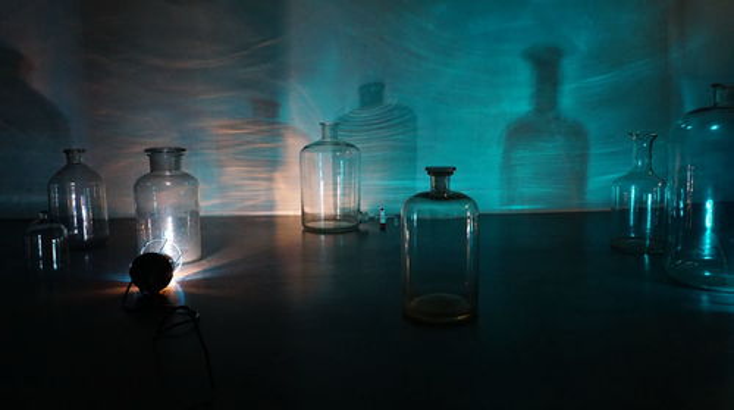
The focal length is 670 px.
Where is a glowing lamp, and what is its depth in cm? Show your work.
Position in the image: (154, 266)
Edge pixels: (138, 288), (173, 243)
Size in the image = √((173 − 138)² + (288 − 243)²) = 57 px
True size ≈ 14.3 cm
Depth = focal length × true size ÷ size in the image = 670 × 14.3 ÷ 57 = 168.1 cm
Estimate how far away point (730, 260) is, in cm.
184.7
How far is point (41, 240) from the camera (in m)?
2.064
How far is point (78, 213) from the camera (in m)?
2.395
